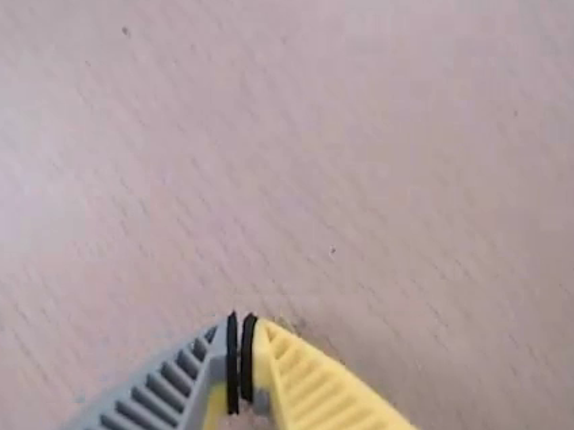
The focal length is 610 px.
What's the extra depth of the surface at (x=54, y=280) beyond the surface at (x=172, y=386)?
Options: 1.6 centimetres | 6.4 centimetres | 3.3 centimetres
3.3 centimetres
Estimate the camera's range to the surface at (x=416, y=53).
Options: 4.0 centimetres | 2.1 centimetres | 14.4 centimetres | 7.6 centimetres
14.4 centimetres
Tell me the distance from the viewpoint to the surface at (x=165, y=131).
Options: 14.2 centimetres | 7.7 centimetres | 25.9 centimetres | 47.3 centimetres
14.2 centimetres
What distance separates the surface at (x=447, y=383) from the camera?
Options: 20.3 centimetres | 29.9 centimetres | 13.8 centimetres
13.8 centimetres
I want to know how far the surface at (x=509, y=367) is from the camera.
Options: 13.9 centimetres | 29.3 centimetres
13.9 centimetres
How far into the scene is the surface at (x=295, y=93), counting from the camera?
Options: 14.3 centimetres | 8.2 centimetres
14.3 centimetres
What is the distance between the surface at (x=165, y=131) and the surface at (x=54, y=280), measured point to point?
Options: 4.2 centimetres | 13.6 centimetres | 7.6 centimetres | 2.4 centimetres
4.2 centimetres
